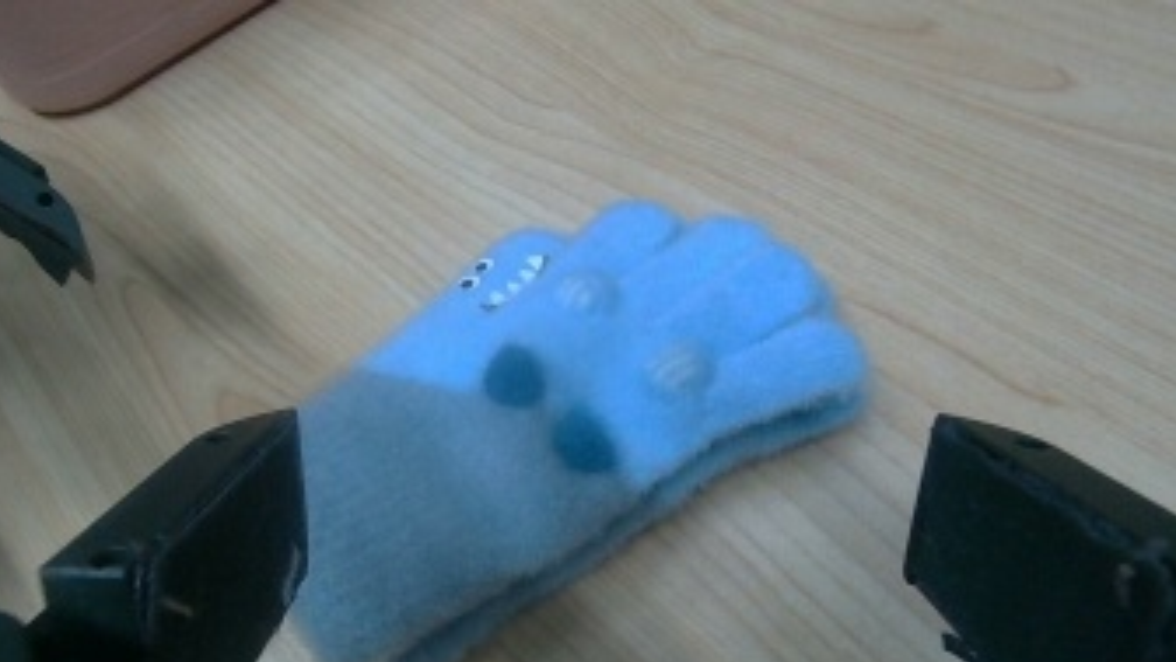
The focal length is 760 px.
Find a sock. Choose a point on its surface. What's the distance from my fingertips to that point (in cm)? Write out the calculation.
Where the fingertips would meet: at (591, 464), depth ~ 11.2 cm
Sock: at (523, 429), depth ~ 15.3 cm
Ahead = object depth - fingertip depth = 15.3 - 11.2 = 4.1 cm
Right of the fingertips ~ -1.0 cm
Down from the fingertips ~ -0.5 cm
Distance = sqrt(ahead**2 + right**2 + down**2) = sqrt(4.1**2 + (-1.0)**2 + (-0.5)**2) = 4.2 cm
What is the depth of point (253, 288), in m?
0.215
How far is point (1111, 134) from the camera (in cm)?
19.6
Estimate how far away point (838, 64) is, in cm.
22.4
